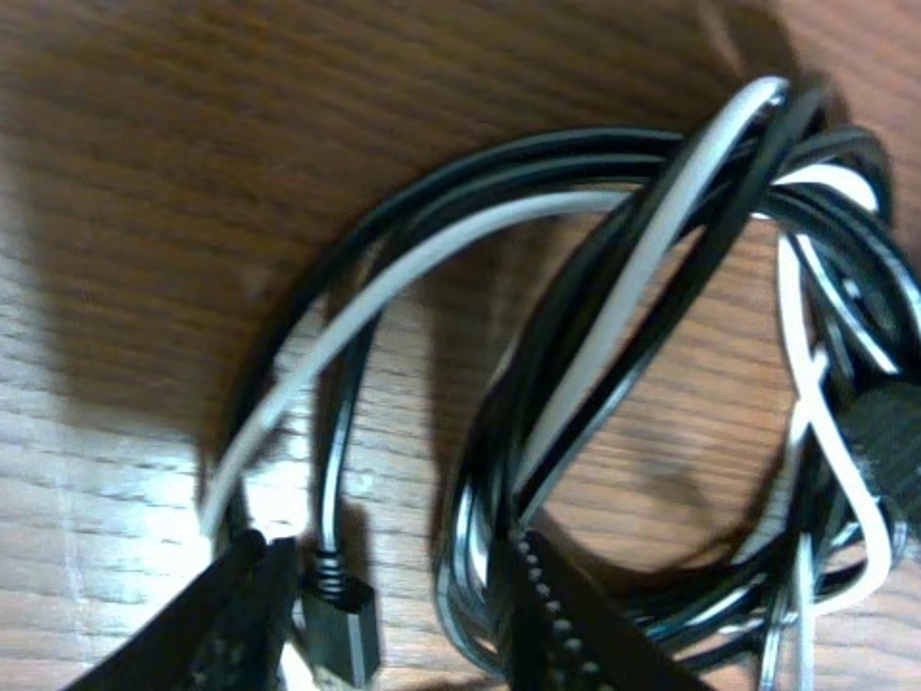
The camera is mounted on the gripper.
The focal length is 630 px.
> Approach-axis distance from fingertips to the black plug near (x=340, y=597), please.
1.0 cm.
